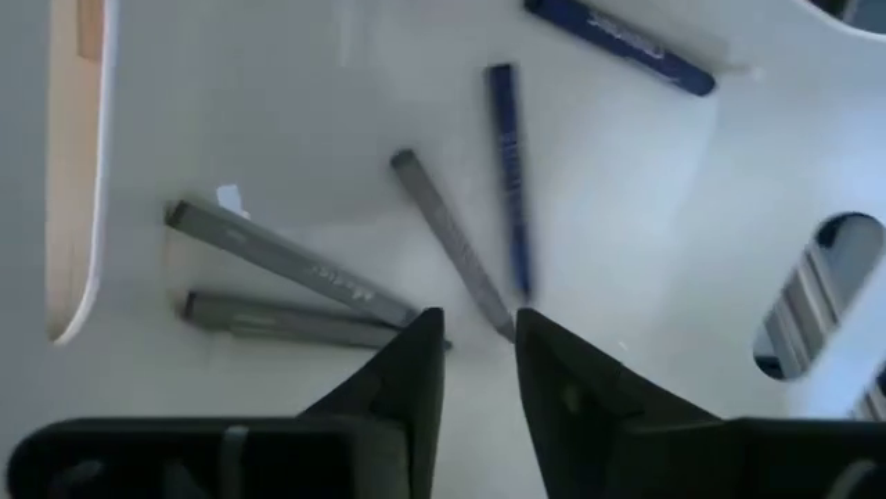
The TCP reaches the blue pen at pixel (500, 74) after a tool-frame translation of 0.6 cm right, 6.0 cm up and 4.5 cm forward.
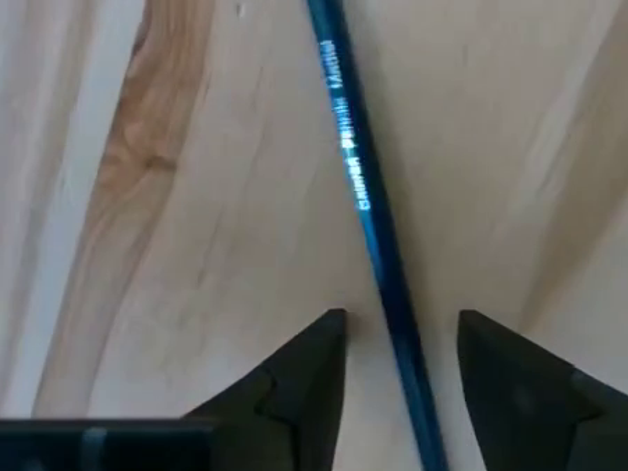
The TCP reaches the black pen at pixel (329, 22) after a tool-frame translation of 1.8 cm left, 6.8 cm up and 0.3 cm forward.
